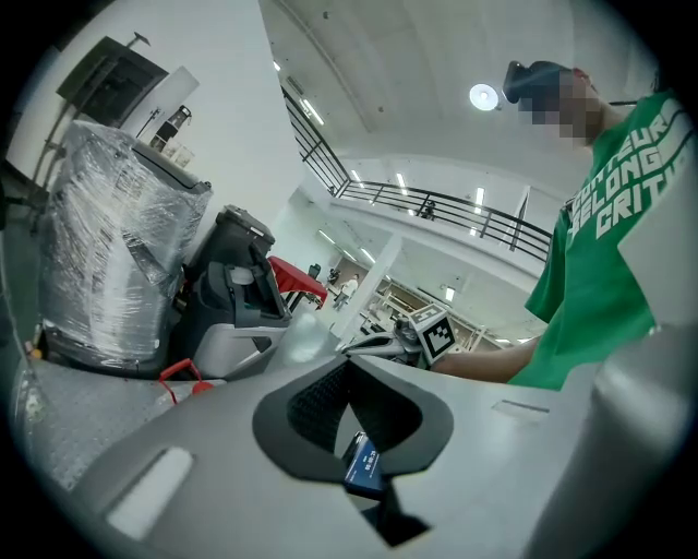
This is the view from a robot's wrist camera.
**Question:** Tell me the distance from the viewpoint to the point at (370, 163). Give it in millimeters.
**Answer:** Approximately 6405 mm.

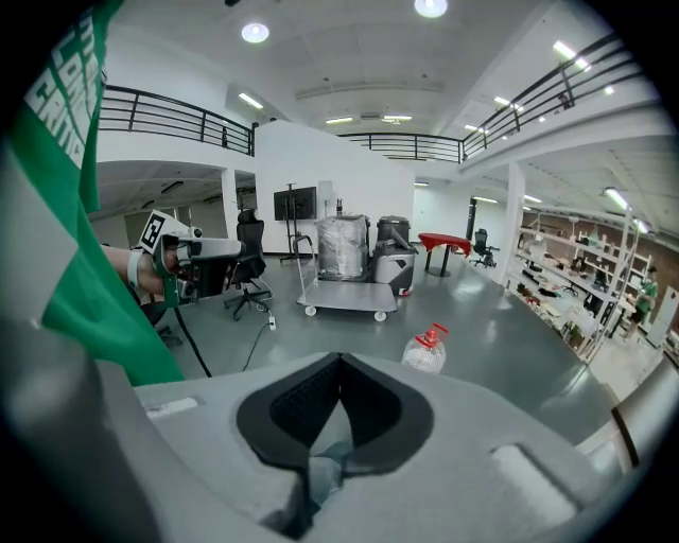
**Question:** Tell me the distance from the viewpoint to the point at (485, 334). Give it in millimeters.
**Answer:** Approximately 1329 mm.

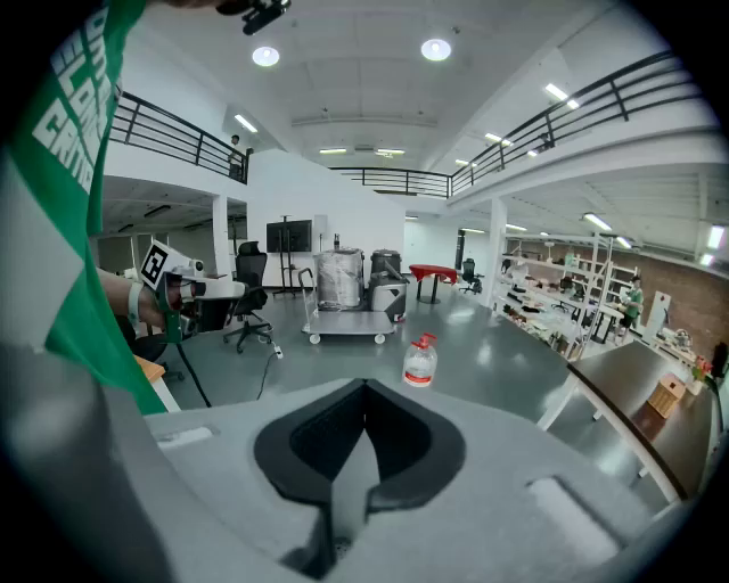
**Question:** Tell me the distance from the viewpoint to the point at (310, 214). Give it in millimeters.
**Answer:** Approximately 3650 mm.

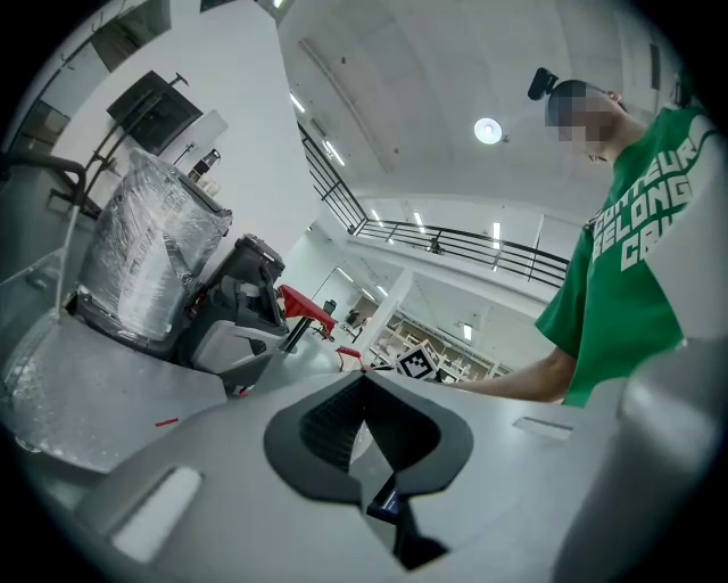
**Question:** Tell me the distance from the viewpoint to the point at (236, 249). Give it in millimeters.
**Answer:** Approximately 1453 mm.

